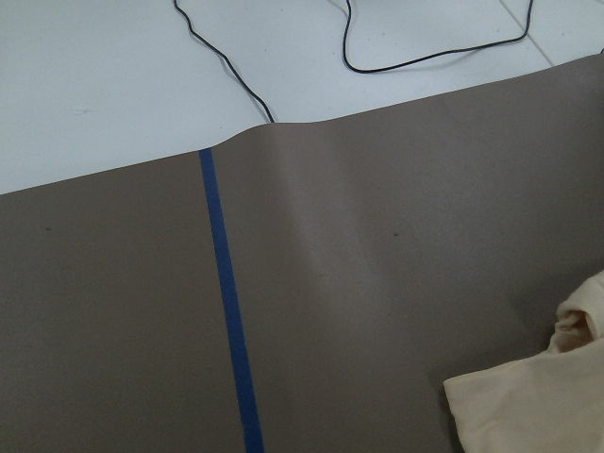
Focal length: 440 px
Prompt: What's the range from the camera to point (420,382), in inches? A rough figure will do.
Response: 10 in

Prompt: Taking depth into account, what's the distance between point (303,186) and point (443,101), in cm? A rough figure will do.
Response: 14 cm

